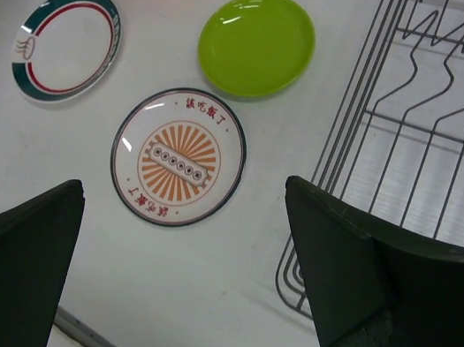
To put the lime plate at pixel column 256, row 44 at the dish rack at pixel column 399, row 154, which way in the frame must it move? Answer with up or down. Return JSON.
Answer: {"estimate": "down"}
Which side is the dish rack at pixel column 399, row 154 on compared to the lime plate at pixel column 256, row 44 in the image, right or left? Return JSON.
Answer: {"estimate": "right"}
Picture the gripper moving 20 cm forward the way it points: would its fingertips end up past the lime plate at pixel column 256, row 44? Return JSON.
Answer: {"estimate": false}
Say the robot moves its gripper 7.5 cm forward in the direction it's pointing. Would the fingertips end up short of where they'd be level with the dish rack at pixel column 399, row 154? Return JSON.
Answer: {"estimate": true}
